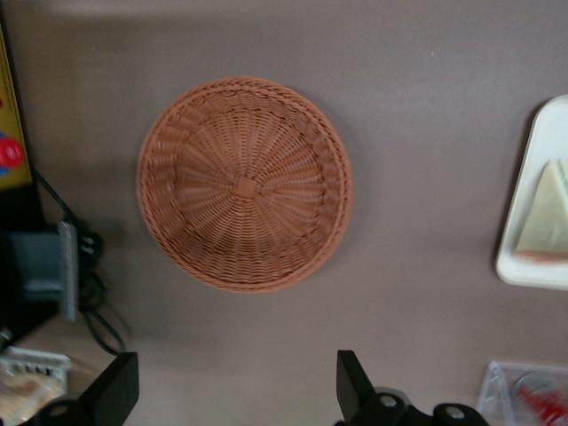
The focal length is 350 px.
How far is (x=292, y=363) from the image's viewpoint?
596mm

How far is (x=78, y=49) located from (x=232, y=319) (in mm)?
465

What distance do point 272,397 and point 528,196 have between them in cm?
52.6

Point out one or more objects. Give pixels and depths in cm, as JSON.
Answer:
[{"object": "basket", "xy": [245, 181], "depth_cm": 49.6}, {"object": "sandwich", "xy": [546, 213], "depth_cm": 47.9}]

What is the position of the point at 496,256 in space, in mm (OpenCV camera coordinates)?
(316, 59, 515)

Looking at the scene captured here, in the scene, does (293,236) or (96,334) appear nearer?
(293,236)

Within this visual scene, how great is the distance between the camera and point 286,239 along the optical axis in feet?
1.703

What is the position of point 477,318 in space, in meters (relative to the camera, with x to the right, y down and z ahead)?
(0.304, 0.160, 0.545)

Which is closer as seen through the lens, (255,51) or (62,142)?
(255,51)

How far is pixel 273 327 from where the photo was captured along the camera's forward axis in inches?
22.79

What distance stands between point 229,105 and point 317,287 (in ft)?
0.998

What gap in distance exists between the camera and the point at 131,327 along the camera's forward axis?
0.603 metres

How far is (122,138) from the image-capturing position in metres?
0.510

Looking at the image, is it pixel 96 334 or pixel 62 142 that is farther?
pixel 96 334

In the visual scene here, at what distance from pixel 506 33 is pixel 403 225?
0.279 metres

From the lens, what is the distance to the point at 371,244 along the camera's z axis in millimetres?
524

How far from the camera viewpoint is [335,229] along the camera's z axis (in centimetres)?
46.2

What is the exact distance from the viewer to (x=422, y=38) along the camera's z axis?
1.453ft
